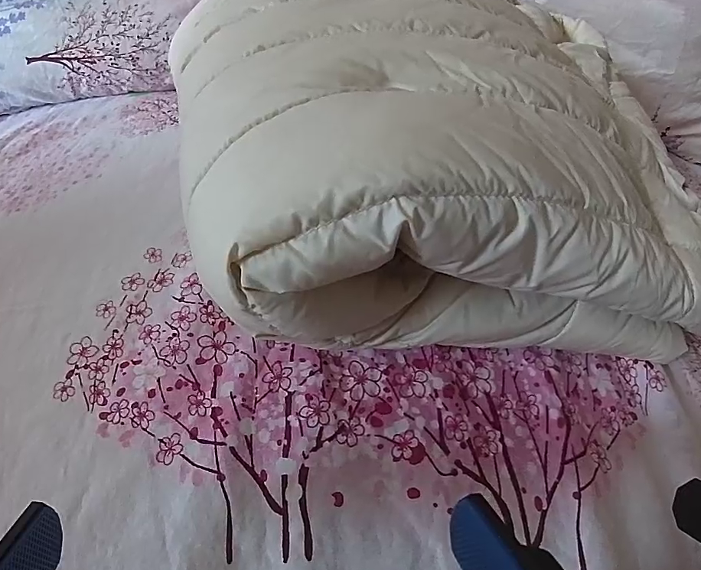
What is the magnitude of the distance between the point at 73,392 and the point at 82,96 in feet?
1.02

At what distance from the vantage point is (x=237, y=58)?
0.519 ft

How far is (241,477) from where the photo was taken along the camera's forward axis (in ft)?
0.43

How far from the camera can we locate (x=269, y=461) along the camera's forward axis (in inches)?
5.46

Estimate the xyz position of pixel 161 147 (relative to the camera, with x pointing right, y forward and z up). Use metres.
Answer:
(-0.119, 0.285, 0.095)

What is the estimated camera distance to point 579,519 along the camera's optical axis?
0.452ft

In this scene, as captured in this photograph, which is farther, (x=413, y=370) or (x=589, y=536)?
(x=413, y=370)

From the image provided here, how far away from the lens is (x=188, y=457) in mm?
134

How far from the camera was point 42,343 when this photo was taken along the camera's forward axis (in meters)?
0.16

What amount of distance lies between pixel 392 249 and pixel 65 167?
0.807 ft

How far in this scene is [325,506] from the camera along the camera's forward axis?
0.13m

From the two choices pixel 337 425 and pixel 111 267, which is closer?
pixel 337 425

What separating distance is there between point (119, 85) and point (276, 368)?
311mm

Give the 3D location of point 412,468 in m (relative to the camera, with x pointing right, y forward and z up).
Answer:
(0.022, 0.145, -0.058)

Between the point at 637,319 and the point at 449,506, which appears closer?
the point at 449,506

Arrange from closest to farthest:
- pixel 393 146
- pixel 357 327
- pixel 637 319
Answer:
pixel 393 146
pixel 357 327
pixel 637 319

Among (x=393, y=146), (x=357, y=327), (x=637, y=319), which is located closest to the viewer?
(x=393, y=146)

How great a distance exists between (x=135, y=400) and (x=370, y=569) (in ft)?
0.32

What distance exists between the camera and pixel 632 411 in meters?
0.18

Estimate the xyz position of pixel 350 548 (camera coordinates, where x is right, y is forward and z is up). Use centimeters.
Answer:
(0.3, 12.2, -7.5)

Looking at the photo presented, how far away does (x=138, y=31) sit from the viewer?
1.027 feet

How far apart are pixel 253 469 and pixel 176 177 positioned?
0.603 ft

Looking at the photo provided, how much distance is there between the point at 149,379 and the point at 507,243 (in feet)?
0.41
